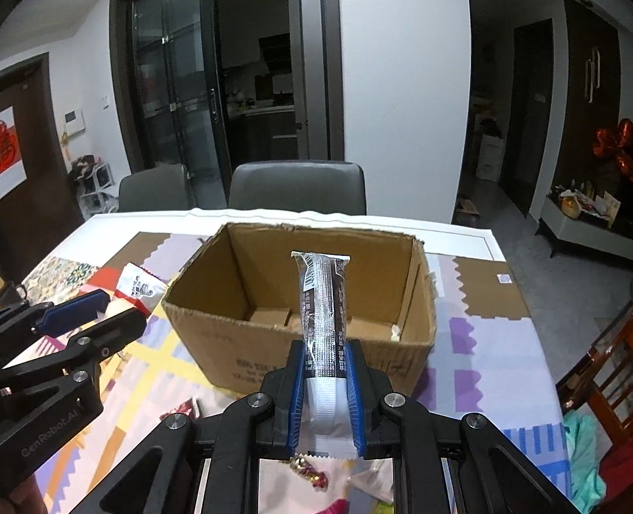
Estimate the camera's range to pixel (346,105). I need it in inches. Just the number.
45.2

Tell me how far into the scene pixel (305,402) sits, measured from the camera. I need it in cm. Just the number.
9.6

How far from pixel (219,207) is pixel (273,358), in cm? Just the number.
180.0

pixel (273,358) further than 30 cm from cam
No.

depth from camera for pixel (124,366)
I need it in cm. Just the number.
32.3

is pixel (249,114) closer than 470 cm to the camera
Yes.

